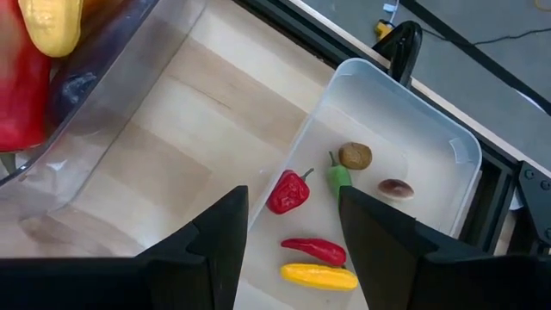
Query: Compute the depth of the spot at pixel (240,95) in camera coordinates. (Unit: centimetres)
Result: About 24.4 centimetres
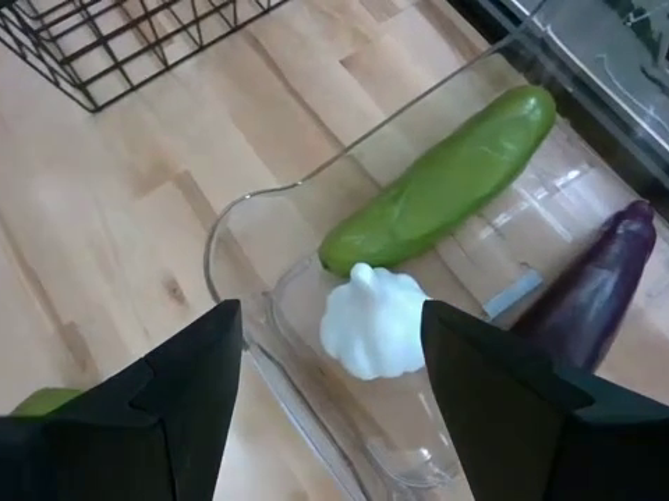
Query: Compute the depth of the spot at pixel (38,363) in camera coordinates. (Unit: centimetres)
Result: About 25.4 centimetres
